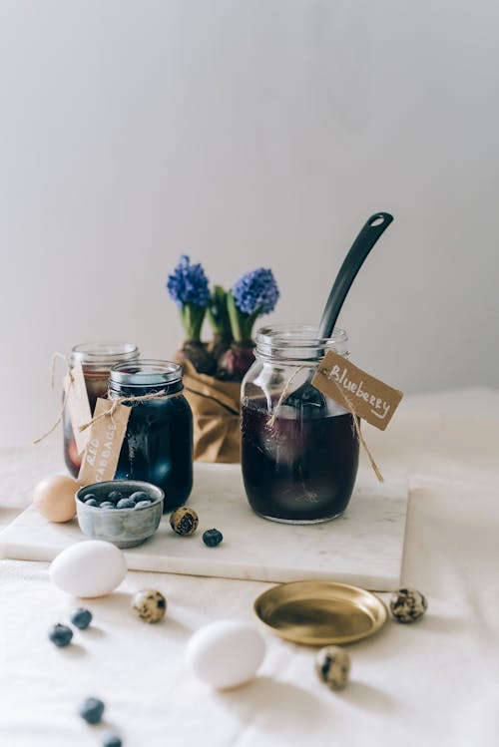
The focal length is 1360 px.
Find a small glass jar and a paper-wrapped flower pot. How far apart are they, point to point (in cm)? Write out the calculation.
Small glass jar: pixel (295, 430), depth ≈ 113.6 cm
Paper-wrapped flower pot: pixel (214, 416), depth ≈ 137.1 cm
Difference across the image ≈ 7.5 cm
Depth difference = 137.1 − 113.6 = 23.5 cm
Straight-line distance = √(difference across the image² + depth difference²) = √(7.5² + 23.5²) = 24.7 cm
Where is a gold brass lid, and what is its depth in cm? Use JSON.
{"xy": [320, 612], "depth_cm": 100.7}
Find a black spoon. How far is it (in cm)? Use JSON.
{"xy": [340, 296], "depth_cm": 114.7}
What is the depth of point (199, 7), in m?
1.659
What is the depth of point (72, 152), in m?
1.671
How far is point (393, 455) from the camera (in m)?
1.417
